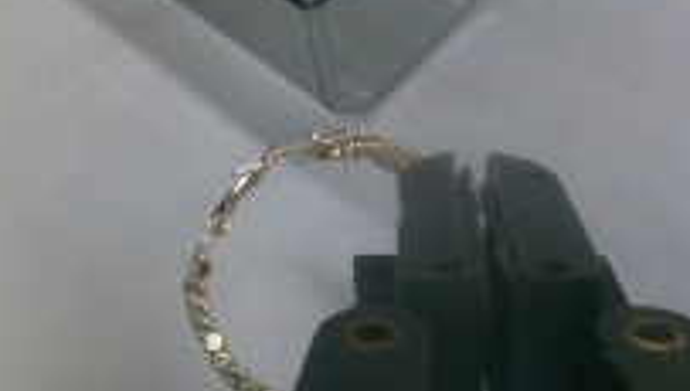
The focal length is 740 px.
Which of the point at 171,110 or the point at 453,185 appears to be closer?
the point at 453,185

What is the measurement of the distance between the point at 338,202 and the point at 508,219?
0.08 meters

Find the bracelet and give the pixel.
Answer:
(229, 260)

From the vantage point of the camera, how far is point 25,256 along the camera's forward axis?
0.17m

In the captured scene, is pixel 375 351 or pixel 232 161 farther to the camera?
pixel 232 161

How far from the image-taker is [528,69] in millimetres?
173

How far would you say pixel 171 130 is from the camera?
0.579 ft

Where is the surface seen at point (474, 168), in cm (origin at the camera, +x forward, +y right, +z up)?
(16.3, 2.9, 0.6)

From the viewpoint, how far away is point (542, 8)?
18.2 cm

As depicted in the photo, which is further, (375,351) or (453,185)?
(453,185)

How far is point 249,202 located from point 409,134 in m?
0.04

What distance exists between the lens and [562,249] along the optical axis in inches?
3.11

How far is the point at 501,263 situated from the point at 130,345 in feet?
0.31

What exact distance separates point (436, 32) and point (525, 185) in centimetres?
9.2

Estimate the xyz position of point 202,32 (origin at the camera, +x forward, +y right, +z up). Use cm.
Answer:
(19.0, -3.6, 4.1)

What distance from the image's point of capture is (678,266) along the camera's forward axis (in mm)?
147

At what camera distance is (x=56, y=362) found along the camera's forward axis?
0.15 m

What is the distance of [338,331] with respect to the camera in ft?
0.24
